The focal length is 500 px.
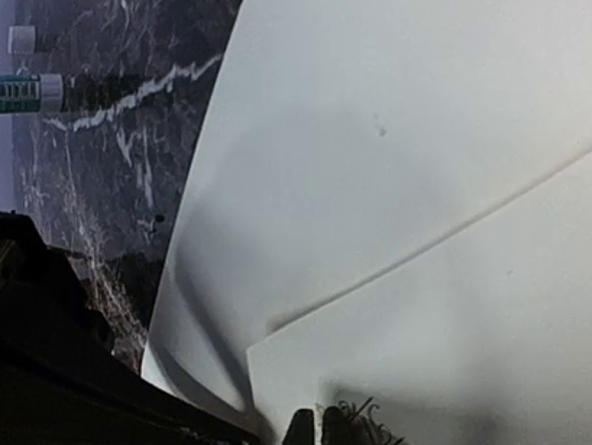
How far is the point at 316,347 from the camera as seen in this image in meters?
0.10

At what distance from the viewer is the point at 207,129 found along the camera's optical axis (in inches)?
4.98

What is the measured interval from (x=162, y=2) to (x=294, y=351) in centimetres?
11.3

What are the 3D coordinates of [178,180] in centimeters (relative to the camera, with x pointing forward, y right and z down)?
(14.6, -3.5, -1.2)

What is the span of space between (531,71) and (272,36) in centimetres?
5.9

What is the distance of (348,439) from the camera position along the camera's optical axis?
82 mm

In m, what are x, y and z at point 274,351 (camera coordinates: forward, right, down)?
(0.113, -0.005, 0.030)

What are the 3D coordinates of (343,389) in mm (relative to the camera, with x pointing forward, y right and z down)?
(95, 9, 33)

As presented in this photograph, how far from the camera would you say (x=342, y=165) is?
88 millimetres

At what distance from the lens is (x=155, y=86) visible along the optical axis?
0.502 ft

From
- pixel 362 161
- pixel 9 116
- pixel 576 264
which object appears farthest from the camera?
pixel 9 116

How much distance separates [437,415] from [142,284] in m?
0.14

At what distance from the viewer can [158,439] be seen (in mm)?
110

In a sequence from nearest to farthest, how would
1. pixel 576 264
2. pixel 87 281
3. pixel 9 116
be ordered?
pixel 576 264 < pixel 87 281 < pixel 9 116

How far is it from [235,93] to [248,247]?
0.120 feet

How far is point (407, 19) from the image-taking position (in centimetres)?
7.2

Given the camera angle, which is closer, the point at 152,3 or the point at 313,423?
the point at 313,423

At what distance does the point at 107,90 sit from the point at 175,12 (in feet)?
0.24

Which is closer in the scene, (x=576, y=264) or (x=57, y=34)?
(x=576, y=264)

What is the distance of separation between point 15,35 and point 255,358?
37.0cm

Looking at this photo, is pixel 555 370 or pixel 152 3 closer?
pixel 555 370

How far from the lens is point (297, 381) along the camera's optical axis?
107mm

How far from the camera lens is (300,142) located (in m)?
0.10
